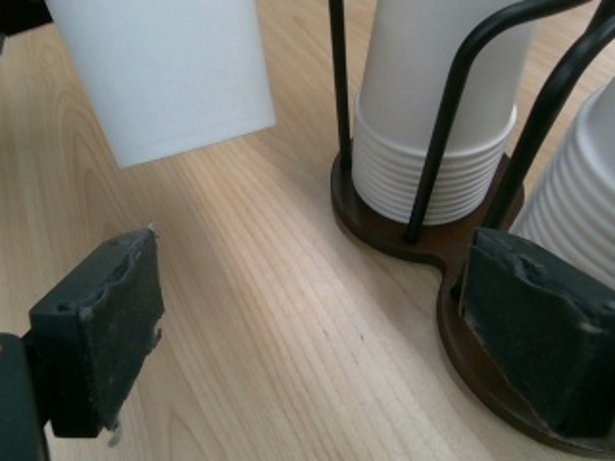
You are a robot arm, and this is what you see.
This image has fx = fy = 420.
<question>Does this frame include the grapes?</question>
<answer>No.</answer>
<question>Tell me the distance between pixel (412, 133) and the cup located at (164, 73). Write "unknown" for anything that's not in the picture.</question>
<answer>4.4 inches.</answer>
